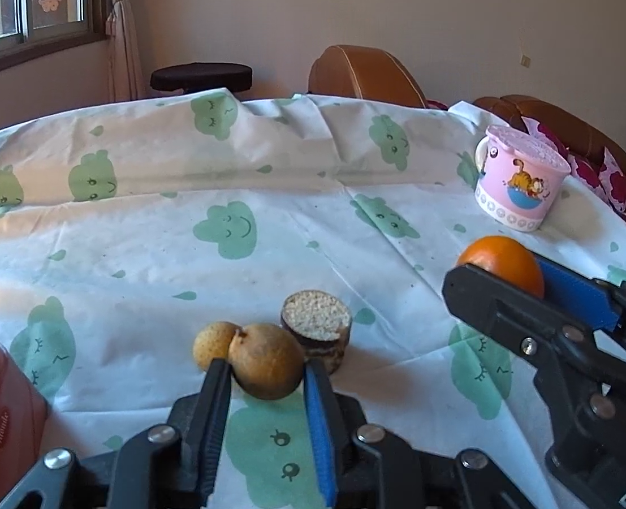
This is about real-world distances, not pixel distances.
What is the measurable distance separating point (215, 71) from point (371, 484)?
2031mm

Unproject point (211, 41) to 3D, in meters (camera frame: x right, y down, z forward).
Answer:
(-0.620, -1.448, 1.932)

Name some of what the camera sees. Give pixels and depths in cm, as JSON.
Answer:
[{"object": "small brown round fruit", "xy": [266, 367], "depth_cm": 10.5}, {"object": "round cake", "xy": [317, 327], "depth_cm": 14.5}]

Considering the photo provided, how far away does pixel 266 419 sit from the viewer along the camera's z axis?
13.4 cm

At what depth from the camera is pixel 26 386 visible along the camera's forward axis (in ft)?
0.324

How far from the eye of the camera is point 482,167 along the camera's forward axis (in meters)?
0.338

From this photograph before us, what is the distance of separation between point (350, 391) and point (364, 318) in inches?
1.89

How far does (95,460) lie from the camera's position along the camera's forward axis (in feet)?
0.199

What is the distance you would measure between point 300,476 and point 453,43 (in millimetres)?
2685

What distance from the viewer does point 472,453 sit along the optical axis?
68mm

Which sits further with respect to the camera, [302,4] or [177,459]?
[302,4]

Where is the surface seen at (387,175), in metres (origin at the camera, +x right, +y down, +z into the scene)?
(0.074, -0.078, 0.332)

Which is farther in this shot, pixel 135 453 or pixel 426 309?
pixel 426 309

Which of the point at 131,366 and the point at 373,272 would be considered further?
the point at 373,272

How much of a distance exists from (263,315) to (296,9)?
2.348 metres

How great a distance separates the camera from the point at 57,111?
1279 millimetres

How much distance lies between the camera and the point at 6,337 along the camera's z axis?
0.130 metres

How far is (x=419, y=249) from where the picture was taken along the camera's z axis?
25.1 centimetres
